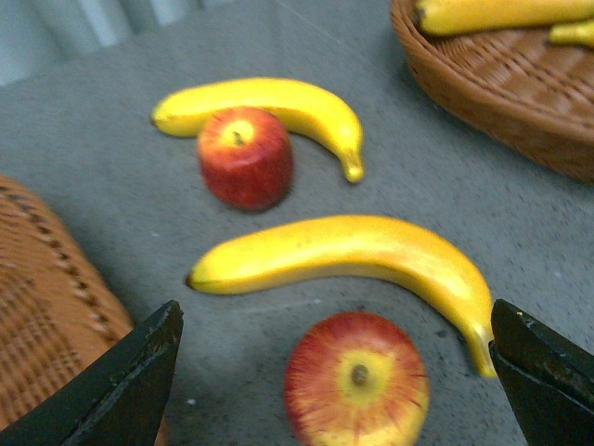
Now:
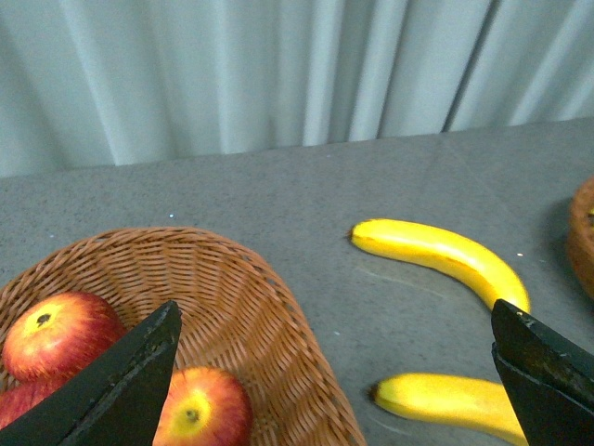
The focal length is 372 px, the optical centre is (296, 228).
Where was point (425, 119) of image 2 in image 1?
out of view
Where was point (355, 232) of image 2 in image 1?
[156, 117]
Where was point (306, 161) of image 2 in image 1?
[107, 63]
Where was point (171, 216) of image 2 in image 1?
out of view
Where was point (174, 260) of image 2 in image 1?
out of view
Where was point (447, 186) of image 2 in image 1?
[274, 39]
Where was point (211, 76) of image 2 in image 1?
out of view
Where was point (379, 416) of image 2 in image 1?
[210, 304]
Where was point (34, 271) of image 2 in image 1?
out of view
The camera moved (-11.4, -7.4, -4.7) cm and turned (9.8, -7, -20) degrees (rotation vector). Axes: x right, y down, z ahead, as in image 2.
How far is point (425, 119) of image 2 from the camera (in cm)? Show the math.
In image 1: out of view, so can't triangulate
Depth ≈ 58.0 cm
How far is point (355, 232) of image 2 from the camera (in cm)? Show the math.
In image 1: (156, 117)
Lens distortion: small
Without the rotation = (156, 117) rotated by (-9.8, 7, 20) degrees = (242, 155)
Shift in x = 242 - 355 = -113 px
Pixels from centre = 242 - 296 = -54 px
Depth = (focal length · move right - pixels from centre · move ahead) / shift = (372 · (-11.4) - (-54) · (-4.7)) / (-113) = (-4240.8 - 253.8) / (-113) = -4494.6 / (-113) = 39.8 cm
